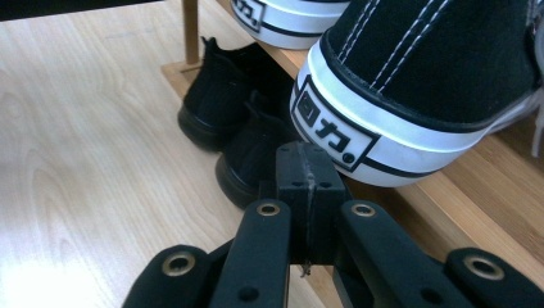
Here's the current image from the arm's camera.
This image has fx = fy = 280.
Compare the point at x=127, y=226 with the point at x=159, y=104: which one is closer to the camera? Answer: the point at x=127, y=226
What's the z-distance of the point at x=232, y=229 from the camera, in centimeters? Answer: about 29.9 cm
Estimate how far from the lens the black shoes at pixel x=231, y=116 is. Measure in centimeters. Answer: about 30.5 cm
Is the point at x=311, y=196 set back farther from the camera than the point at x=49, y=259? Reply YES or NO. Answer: NO
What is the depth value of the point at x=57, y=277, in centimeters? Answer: about 24.2 cm
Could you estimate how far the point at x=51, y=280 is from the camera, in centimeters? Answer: about 24.0 cm
